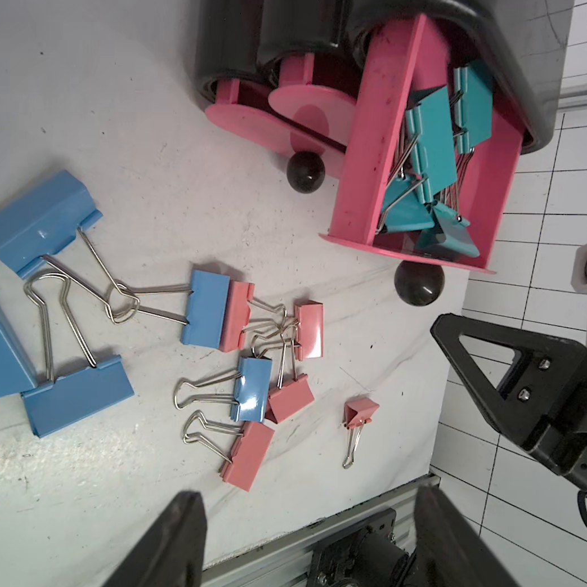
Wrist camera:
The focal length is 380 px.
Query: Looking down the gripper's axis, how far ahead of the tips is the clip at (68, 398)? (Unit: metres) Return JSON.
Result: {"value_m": 0.101}
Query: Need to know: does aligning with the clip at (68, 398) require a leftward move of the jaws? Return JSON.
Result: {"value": true}
